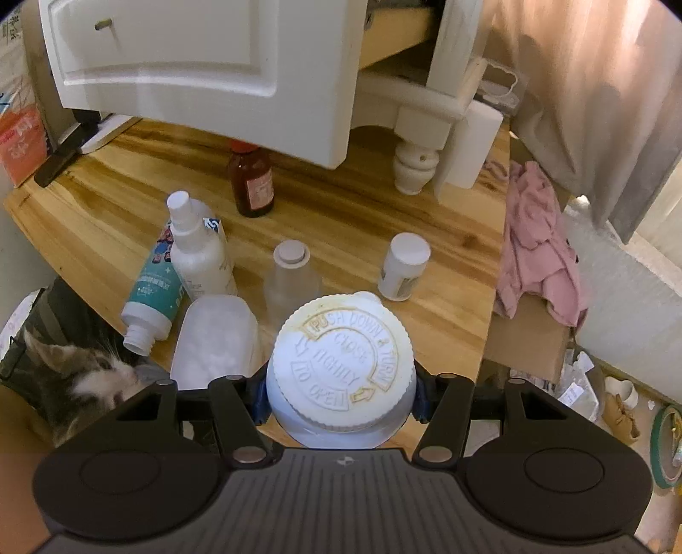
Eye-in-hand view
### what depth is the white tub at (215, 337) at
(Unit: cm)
17.1 cm.

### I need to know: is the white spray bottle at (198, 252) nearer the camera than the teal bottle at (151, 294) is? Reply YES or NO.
YES.

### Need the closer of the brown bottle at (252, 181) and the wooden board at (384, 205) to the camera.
The brown bottle.

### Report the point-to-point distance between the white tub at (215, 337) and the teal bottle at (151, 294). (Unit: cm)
9.6 cm.

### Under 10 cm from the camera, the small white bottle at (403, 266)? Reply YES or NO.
NO.

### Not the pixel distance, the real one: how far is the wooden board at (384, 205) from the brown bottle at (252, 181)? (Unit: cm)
15.4 cm.

